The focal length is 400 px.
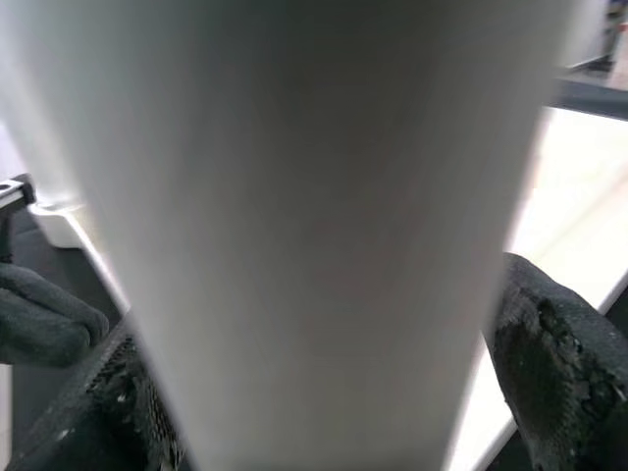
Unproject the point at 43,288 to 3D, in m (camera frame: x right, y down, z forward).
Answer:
(-0.111, 0.024, 0.165)

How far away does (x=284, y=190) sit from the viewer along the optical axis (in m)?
0.047

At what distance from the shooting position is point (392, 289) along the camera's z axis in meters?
0.053

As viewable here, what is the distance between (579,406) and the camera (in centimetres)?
6.0

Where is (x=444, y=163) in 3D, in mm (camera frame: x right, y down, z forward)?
(15, -8, 46)

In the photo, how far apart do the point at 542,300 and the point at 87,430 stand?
0.074 metres

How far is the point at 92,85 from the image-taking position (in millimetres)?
46

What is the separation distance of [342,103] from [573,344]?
52 millimetres

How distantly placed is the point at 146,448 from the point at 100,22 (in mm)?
61

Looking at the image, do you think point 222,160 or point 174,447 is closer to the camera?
point 222,160

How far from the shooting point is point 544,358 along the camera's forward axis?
0.066m

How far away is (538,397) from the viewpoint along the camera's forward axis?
0.219 ft

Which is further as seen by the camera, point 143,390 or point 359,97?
point 143,390

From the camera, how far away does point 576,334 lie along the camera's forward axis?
0.200 ft

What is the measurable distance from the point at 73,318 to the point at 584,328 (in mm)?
174

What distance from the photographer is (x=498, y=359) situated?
7.6 cm

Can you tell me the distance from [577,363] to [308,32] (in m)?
0.061

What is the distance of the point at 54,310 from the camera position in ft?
0.527

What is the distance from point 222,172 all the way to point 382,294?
2.6 cm

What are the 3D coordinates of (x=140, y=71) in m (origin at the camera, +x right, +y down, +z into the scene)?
(-0.019, -0.017, 0.043)
